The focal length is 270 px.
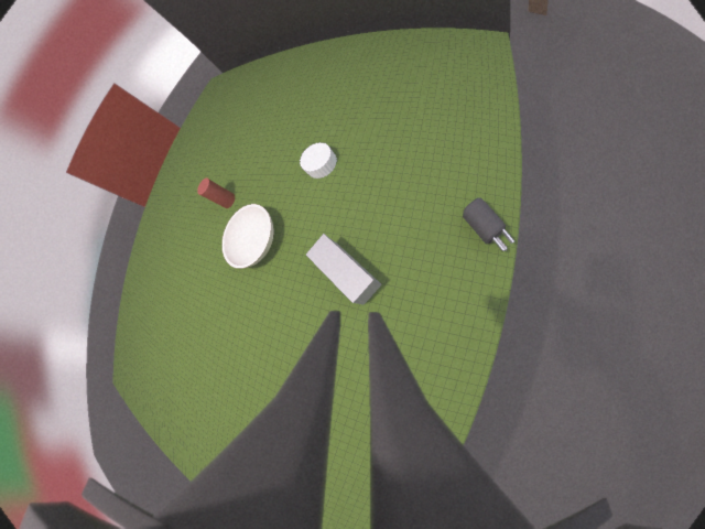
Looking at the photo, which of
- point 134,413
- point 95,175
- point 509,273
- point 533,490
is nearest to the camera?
point 509,273

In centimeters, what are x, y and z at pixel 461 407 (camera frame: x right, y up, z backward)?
(10.4, -13.7, -21.6)

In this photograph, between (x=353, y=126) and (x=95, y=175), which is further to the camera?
(x=95, y=175)

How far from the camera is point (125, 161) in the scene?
1510mm

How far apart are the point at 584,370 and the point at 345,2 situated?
1.478 meters

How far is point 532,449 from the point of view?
0.778 meters

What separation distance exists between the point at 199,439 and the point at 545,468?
1.356m

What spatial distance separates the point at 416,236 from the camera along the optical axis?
0.268 metres

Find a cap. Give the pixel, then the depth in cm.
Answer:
(318, 160), 31.1 cm

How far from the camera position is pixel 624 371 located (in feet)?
2.234

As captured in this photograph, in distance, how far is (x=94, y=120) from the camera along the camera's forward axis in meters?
1.126

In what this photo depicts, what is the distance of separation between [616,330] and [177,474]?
316.6cm

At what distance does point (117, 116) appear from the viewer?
4.264 feet

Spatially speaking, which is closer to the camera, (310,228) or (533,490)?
(310,228)

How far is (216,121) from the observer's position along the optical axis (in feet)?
1.546

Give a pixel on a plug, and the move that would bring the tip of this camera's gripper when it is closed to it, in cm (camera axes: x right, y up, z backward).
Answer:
[486, 223], offset (12.1, 5.6, -12.6)

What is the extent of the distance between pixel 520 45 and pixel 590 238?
4.821ft

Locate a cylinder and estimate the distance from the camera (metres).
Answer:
[216,193], 0.344 metres

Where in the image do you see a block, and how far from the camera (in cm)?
(343, 270), 25.4 cm

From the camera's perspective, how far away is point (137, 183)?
1.677 m

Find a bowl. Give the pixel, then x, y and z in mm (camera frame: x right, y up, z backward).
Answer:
(248, 236), at (-143, 39, -346)

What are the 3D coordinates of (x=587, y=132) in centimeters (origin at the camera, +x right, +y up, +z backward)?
(130.4, 73.0, -93.2)
